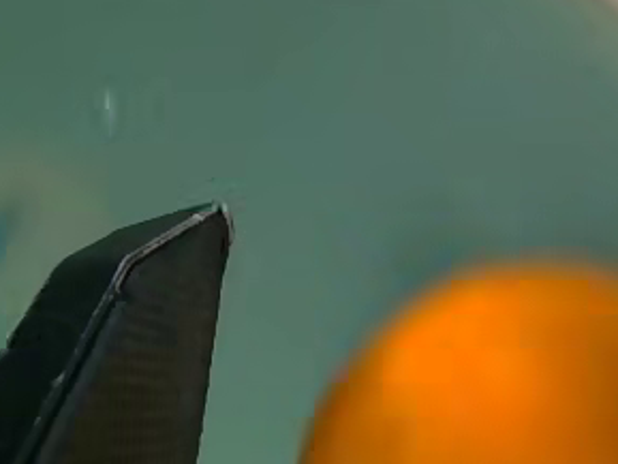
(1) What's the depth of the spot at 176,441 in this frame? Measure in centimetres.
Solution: It's 8.2 cm away.
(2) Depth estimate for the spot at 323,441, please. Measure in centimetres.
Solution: 10.1 cm or so.
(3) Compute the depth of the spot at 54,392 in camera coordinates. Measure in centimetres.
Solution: It's about 6.6 cm away.
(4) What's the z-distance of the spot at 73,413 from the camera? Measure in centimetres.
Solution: Approximately 6.5 cm.
